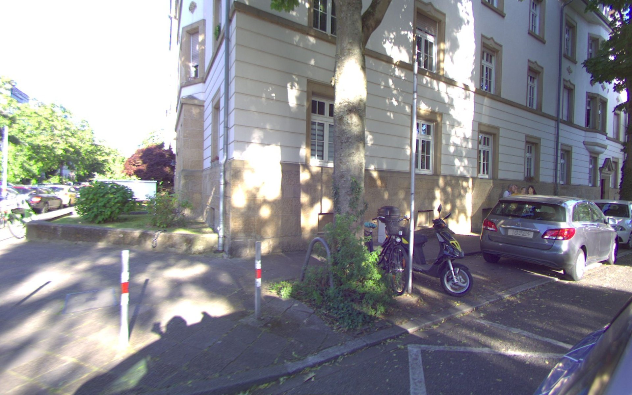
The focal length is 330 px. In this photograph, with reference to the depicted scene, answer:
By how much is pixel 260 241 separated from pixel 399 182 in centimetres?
462

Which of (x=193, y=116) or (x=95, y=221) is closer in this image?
(x=95, y=221)

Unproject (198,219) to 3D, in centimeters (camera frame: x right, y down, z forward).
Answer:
(-380, 83, 1094)

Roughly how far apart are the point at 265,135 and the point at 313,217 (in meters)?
2.19

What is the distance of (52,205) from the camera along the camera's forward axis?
19.0 meters

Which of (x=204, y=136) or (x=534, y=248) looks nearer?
(x=534, y=248)

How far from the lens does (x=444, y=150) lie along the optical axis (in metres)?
10.9

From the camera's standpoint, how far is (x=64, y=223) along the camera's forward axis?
818 cm

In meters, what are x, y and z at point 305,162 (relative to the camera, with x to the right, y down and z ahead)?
(-0.15, -0.70, 7.72)

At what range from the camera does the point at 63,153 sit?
170 feet

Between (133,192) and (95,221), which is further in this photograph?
(133,192)

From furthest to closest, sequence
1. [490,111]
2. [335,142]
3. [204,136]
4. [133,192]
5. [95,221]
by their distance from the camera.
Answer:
[490,111] → [204,136] → [133,192] → [95,221] → [335,142]

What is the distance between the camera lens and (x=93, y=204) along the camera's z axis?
941 cm

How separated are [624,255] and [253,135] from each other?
10.2 m

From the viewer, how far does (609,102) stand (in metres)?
19.3

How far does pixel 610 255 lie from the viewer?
771cm

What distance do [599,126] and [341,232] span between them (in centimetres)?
2146

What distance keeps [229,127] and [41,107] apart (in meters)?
49.6

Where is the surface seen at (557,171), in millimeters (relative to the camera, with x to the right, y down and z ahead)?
(11974, -1065, 15935)

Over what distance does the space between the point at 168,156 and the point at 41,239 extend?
1227 cm

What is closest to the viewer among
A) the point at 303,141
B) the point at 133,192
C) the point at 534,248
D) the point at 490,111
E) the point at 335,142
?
the point at 335,142

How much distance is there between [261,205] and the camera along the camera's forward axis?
710cm

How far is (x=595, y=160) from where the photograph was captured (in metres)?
19.6
